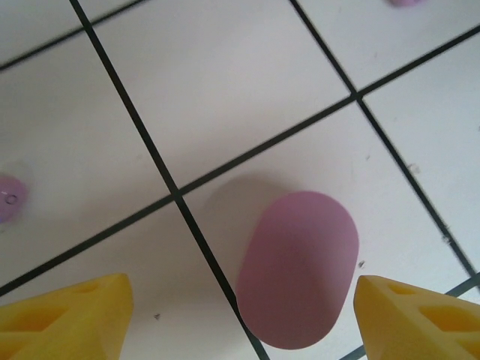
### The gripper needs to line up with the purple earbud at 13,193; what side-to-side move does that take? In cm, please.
10.8 cm to the left

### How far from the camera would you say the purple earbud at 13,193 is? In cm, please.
13.8 cm

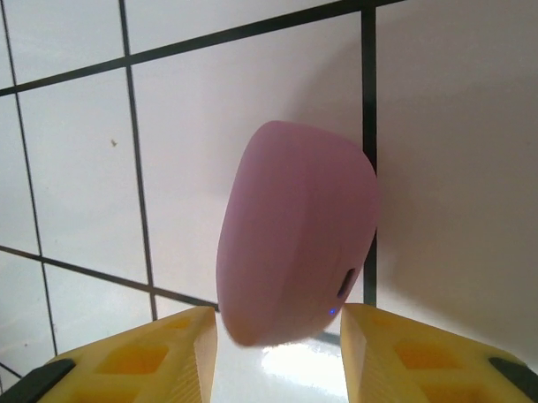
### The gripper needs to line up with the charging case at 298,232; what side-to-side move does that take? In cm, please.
0.3 cm to the right

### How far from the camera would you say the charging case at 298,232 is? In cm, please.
6.9 cm

